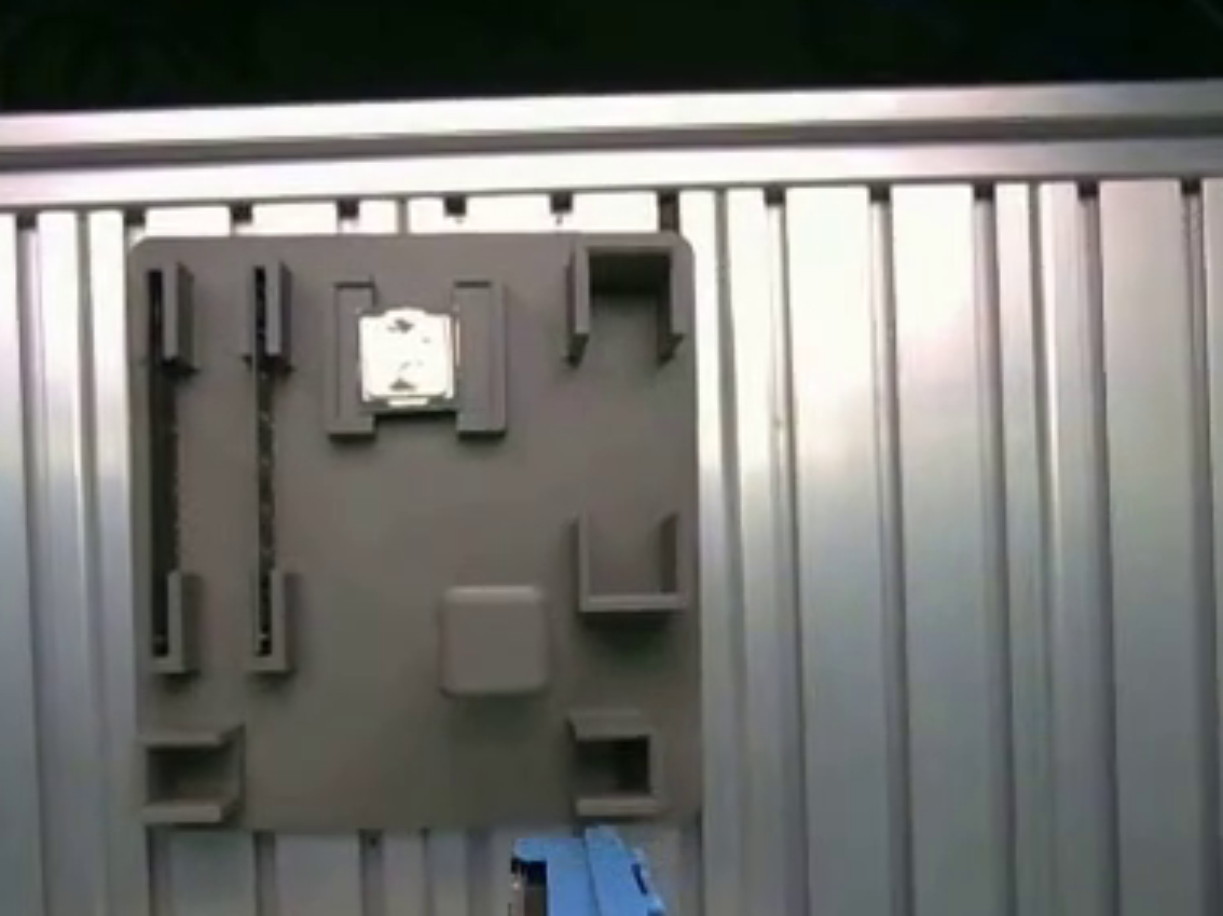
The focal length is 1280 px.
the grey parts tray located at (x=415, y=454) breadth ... 19.3 centimetres
